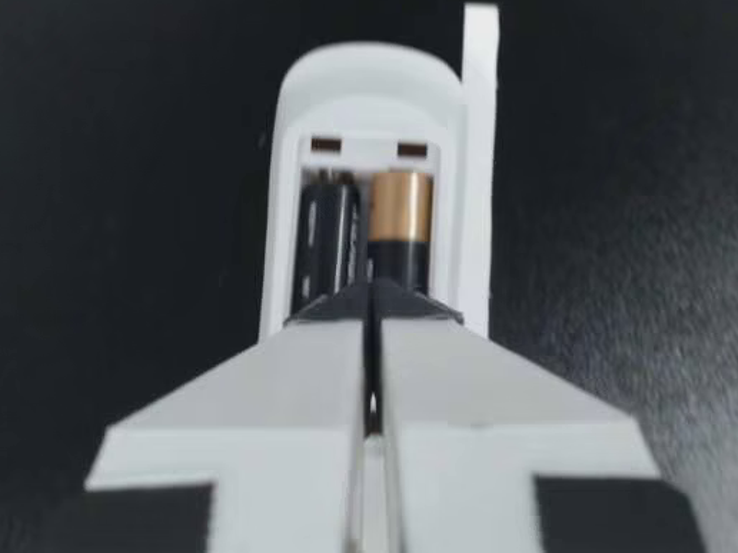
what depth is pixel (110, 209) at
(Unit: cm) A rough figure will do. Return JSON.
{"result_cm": 23}
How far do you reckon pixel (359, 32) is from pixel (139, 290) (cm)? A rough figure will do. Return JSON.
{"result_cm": 9}
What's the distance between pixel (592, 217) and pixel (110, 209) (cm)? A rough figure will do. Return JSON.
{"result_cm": 12}
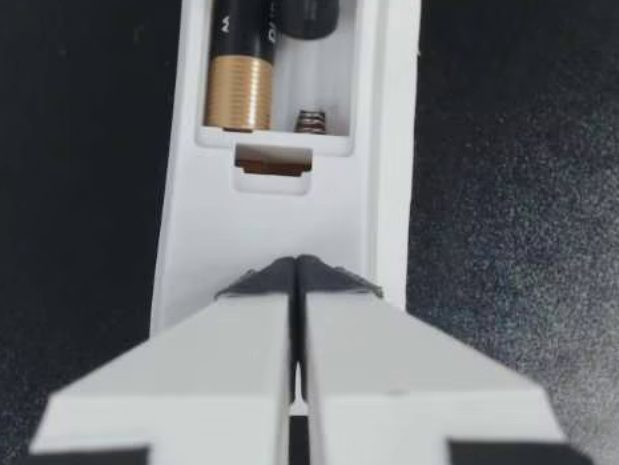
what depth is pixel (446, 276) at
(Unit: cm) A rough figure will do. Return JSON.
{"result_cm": 19}
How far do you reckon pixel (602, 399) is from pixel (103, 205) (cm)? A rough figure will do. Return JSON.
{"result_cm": 12}
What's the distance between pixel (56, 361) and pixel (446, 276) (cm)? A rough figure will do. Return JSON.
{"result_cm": 9}
